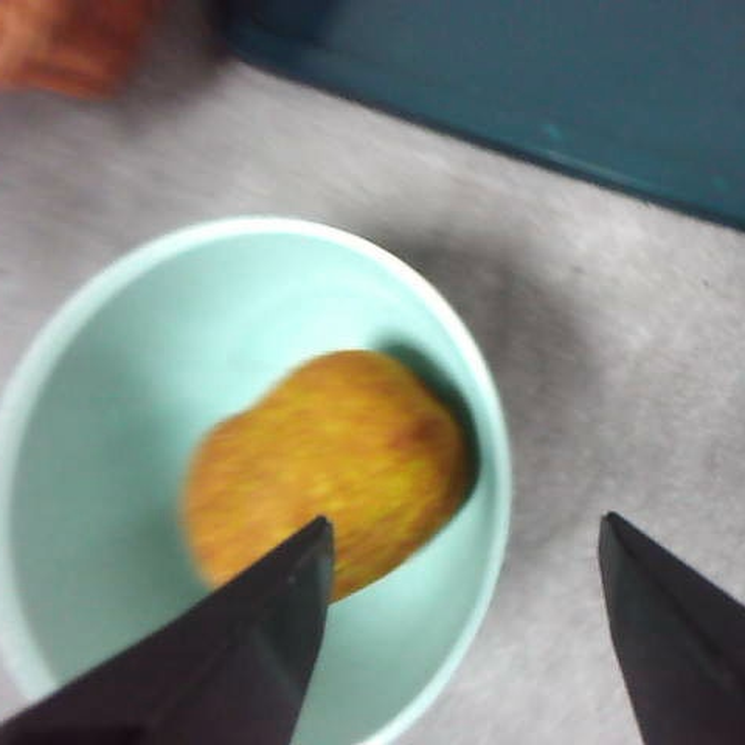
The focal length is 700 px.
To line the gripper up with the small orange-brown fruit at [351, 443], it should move 25 millimeters left and 1 millimeter up.
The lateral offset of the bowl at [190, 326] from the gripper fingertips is 74 millimeters left.
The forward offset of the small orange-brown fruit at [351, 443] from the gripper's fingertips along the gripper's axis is 34 millimeters.
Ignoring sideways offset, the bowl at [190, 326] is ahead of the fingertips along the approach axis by 76 millimeters.
